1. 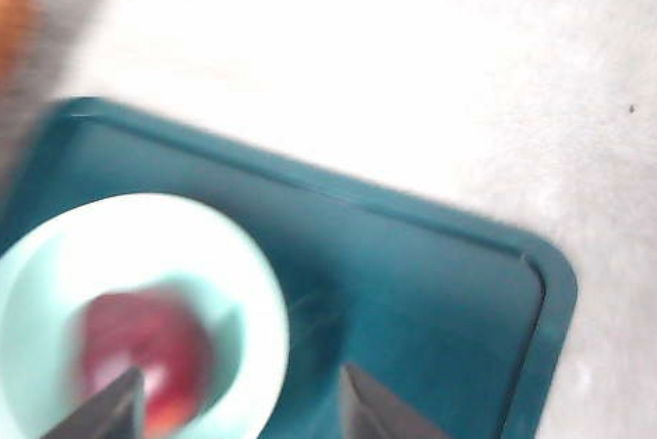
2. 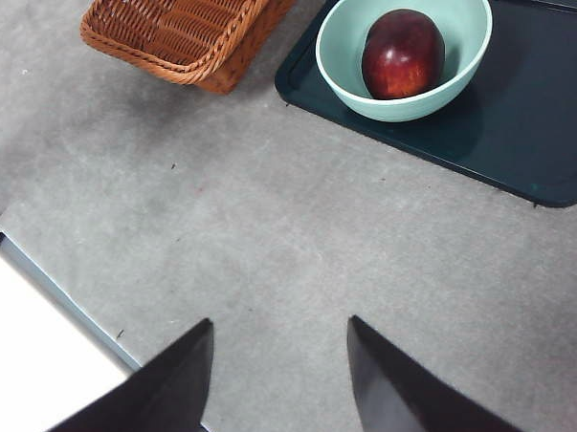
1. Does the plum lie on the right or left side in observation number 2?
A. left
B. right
B
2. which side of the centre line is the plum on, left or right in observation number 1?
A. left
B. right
A
